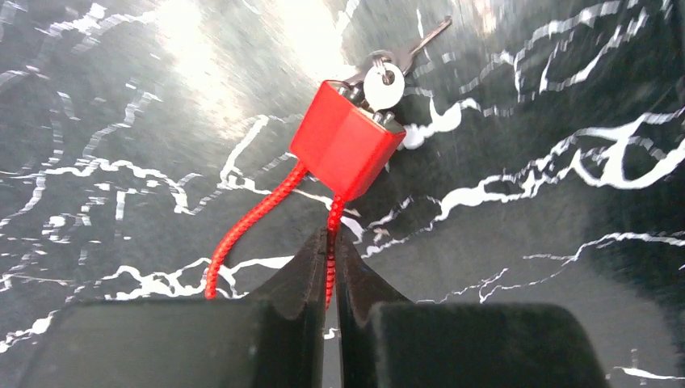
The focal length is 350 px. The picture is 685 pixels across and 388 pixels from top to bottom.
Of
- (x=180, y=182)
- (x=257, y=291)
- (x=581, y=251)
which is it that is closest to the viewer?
(x=257, y=291)

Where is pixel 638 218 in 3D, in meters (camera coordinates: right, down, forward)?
(0.119, 0.008, 0.135)

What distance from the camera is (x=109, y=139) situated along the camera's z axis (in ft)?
0.546

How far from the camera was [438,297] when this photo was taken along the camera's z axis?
0.164 m

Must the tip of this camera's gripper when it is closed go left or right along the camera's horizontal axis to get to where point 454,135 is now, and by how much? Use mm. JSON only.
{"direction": "right", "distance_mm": 49}

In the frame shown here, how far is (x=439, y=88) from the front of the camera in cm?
13.2

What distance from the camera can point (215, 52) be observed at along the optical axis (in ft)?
0.469

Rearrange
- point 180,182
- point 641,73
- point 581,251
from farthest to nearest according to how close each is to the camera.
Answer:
point 180,182
point 581,251
point 641,73

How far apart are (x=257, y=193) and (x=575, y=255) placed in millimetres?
140

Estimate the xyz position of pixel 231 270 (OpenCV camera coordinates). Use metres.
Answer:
(-0.054, 0.038, 0.180)

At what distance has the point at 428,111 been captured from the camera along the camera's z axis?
136 millimetres

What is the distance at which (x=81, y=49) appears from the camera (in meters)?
0.153

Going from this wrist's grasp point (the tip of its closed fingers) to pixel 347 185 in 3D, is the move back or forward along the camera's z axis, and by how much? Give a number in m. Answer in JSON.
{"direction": "back", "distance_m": 0.023}

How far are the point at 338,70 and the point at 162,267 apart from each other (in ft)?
0.457

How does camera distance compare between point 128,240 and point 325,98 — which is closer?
point 325,98

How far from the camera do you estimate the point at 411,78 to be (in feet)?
0.436

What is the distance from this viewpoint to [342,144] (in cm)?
12.3

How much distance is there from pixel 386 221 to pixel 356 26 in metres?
0.080

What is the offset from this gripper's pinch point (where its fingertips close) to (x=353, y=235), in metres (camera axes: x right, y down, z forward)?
(0.010, 0.000, 0.011)

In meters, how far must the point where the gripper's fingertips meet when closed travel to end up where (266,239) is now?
0.038

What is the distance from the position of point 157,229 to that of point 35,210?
0.075 metres

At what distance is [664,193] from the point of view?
13.1 cm

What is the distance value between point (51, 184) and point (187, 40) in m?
0.113

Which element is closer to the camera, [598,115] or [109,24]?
[598,115]

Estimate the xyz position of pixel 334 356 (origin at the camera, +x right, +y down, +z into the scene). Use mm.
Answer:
(-1, 85, 187)

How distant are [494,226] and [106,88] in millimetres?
183

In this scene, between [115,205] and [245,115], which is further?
[115,205]
